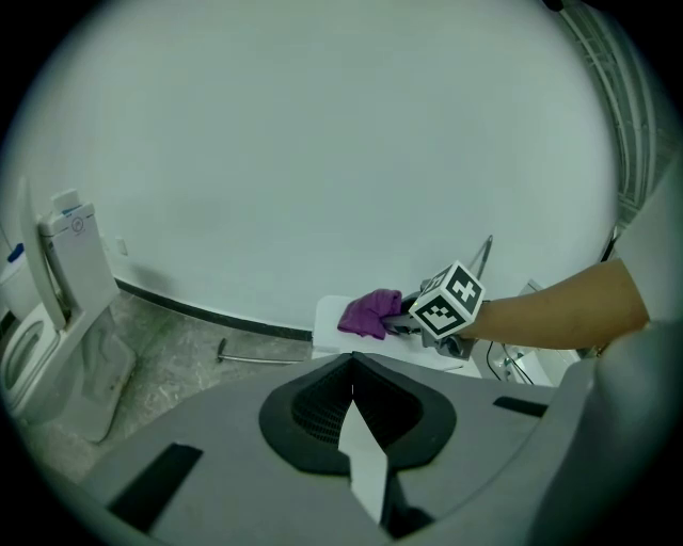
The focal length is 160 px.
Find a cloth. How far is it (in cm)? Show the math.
Pixel: (370, 314)
Edges: (365, 335), (375, 291)
Apparent span = √((375 − 365)² + (335 − 291)²) = 45 px
Actual span ≈ 9.5 cm
Distance = focal length × actual span / apparent span = 160 × 9.5 / 45 = 33.8 cm
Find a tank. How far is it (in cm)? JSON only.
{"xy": [329, 328], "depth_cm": 32.3}
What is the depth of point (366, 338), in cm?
33.2
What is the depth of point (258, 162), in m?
0.400
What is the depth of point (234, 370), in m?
0.576
